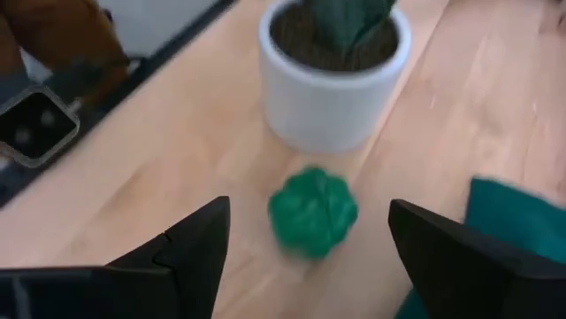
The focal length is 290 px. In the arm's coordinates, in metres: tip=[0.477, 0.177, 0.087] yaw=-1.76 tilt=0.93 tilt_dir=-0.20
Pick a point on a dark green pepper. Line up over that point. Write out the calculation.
Dark green pepper: at (312, 213)
Spot straight below the gripper: (299, 243)
Offset right in the picture ≈ 0.006 m
Offset up in the picture ≈ 0.012 m
Picture right, in the arm's axes = (cos(yaw), sin(yaw)) = (cos(-1.76), sin(-1.76)) = (-0.188, -0.982)
Picture up, in the arm's axes = (-sin(yaw), cos(yaw)) = (0.982, -0.188)
Move = offset right * picture right + offset up * picture up = 0.006 * (-0.188, -0.982) + 0.012 * (0.982, -0.188) = (0.011, -0.008) m
New position = tip + move = (0.477, 0.177) + (0.011, -0.008) = (0.488, 0.169) m
Distance to move = sqrt(0.011^2 + (-0.008)^2) = 0.014 m
Lined up before the move (within 0.02 m)? 0.014 < 0.02, so yes
